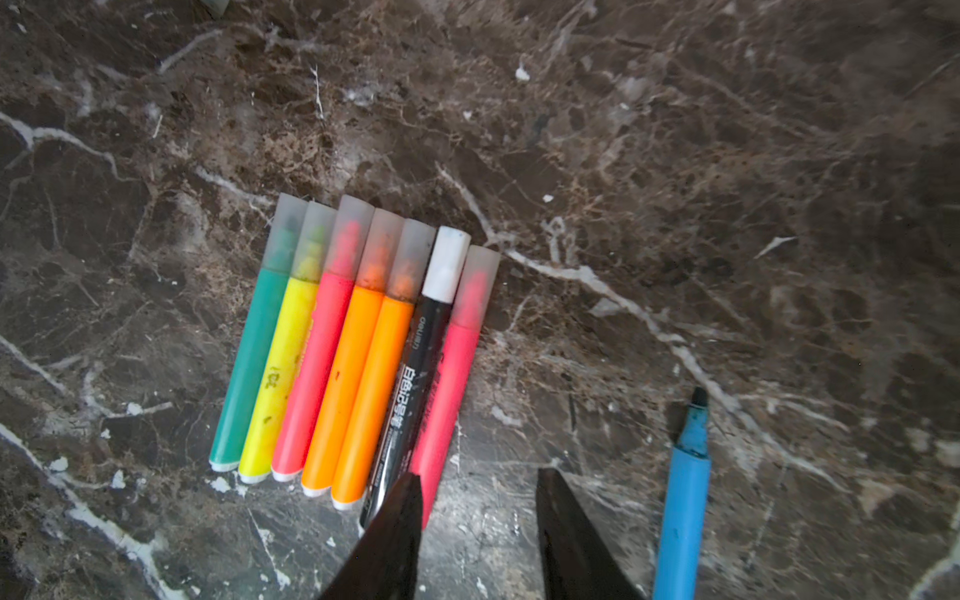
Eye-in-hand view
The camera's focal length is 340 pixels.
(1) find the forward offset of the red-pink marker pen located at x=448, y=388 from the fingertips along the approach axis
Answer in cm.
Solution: 6.0
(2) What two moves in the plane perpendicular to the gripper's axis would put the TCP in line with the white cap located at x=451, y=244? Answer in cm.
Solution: 1.3 left; 4.0 up
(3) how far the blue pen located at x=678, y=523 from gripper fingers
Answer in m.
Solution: 0.106
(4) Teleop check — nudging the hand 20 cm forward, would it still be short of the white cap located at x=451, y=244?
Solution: No
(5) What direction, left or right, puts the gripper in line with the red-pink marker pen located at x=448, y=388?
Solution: left
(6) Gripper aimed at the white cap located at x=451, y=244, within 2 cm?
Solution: No
